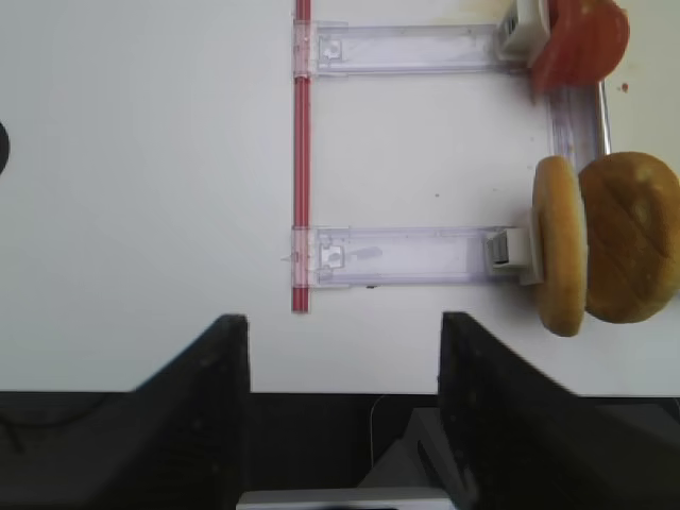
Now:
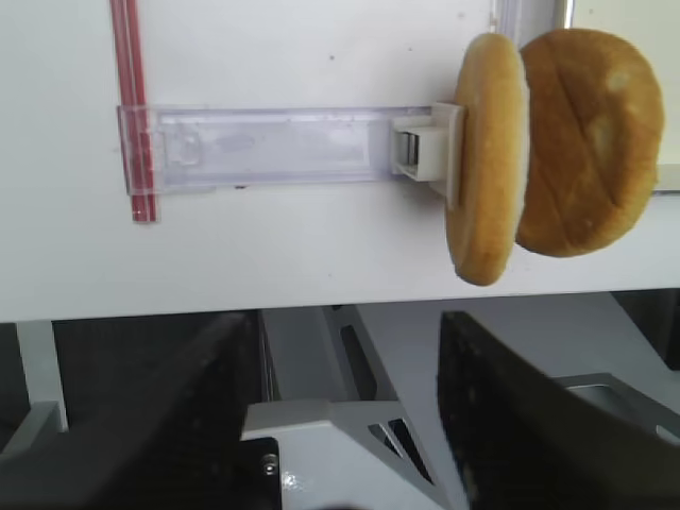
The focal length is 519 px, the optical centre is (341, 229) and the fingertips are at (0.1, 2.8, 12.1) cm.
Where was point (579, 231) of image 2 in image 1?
[644, 286]
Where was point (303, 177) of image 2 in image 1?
[418, 279]
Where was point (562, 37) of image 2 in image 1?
[602, 160]
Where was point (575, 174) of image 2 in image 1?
[631, 245]
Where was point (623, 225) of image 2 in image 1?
[674, 272]
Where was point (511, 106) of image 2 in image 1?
[569, 193]
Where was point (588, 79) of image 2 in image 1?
[623, 179]
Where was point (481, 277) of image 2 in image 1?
[566, 325]
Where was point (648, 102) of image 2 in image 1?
[667, 182]
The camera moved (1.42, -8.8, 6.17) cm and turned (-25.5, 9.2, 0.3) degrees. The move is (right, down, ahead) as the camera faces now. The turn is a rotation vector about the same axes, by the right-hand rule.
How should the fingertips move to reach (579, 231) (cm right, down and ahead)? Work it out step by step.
In image 1: (644, 286)
Lens distortion: small
Corrected for the turn = (644, 286) rotated by (25.5, -9.2, -0.3) degrees = (552, 51)
Shift in y = 51 − 231 = -180 px
Pixels from centre = 51 − 229 = -178 px
Depth = (focal length × move down − pixels from centre × move ahead) ÷ shift = (519 × (-8.8) − (-178) × 6.17) ÷ (-180) = (-4567.2 − (-1098.26)) ÷ (-180) = -3468.94 ÷ (-180) = 19.3 cm
Right of the camera = (x − centre x) × depth ÷ focal length = (579 − 341) × 19.3 ÷ 519 = 8.9 cm
Down from the camera = (y − centre y) × depth ÷ focal length = (231 − 229) × 19.3 ÷ 519 = 0.1 cm
Offset = (right, down, depth) − fingertips = (8.9, 0.1, 19.3) − (0.1, 2.8, 12.1) = (8.8, -2.7, 7.2) cm
If I closed now, would that point be between the fingertips? no
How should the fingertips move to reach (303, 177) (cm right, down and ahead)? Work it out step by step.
In image 1: (418, 279)
Lens distortion: small
Corrected for the turn = (418, 279) rotated by (25.5, -9.2, -0.3) degrees = (334, 40)
Shift in y = 40 − 177 = -137 px
Pixels from centre = 40 − 229 = -189 px
Depth = (focal length × move down − pixels from centre × move ahead) ÷ shift = (519 × (-8.8) − (-189) × 6.17) ÷ (-137) = (-4567.2 − (-1166.13)) ÷ (-137) = -3401.07 ÷ (-137) = 24.8 cm
Right of the camera = (x − centre x) × depth ÷ focal length = (303 − 341) × 24.8 ÷ 519 = -1.8 cm
Down from the camera = (y − centre y) × depth ÷ focal length = (177 − 229) × 24.8 ÷ 519 = -2.5 cm
Offset = (right, down, depth) − fingertips = (-1.8, -2.5, 24.8) − (0.1, 2.8, 12.1) = (-1.9, -5.3, 12.7) cm
If I closed now, would that point be between the fingertips? no
